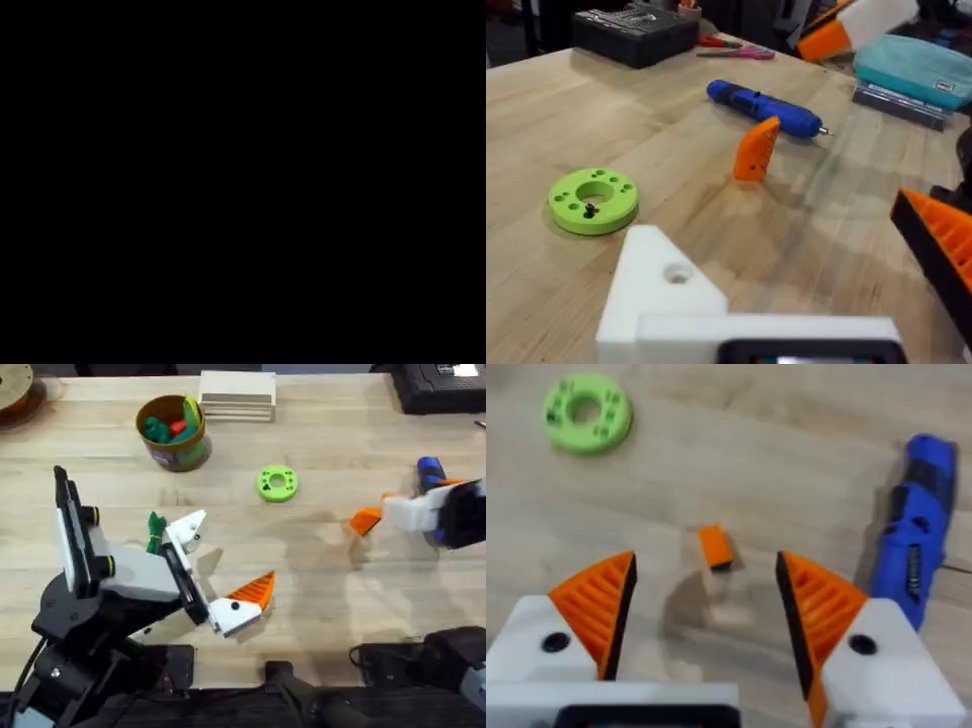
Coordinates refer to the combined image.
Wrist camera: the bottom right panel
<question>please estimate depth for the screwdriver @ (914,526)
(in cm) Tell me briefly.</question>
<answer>The camera is separated from the screwdriver @ (914,526) by 33.5 cm.</answer>
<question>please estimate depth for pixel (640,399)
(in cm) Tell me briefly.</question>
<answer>The camera is separated from pixel (640,399) by 38.8 cm.</answer>
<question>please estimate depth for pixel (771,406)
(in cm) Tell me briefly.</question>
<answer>The camera is separated from pixel (771,406) by 39.0 cm.</answer>
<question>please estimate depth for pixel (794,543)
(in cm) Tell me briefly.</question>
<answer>The camera is separated from pixel (794,543) by 36.9 cm.</answer>
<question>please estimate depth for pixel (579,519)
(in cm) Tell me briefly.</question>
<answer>The camera is separated from pixel (579,519) by 36.7 cm.</answer>
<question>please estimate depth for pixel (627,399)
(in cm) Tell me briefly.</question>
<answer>The camera is separated from pixel (627,399) by 36.8 cm.</answer>
